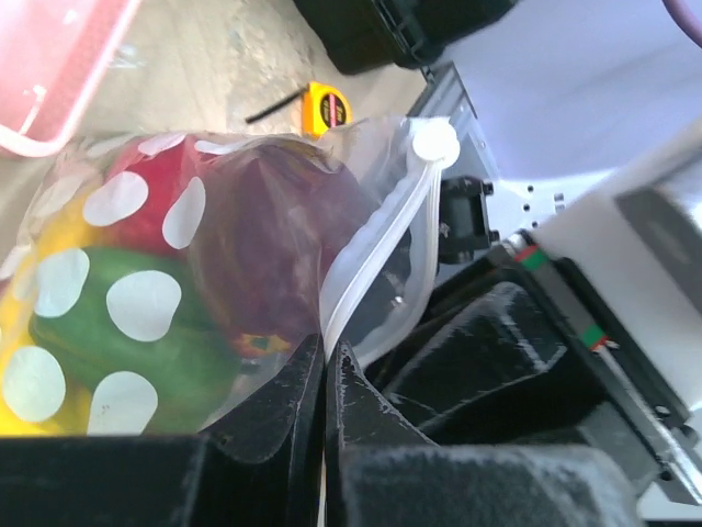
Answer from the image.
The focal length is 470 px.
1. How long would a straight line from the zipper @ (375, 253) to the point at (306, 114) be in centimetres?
A string stretched from the zipper @ (375, 253) to the point at (306, 114) would measure 39.7 centimetres.
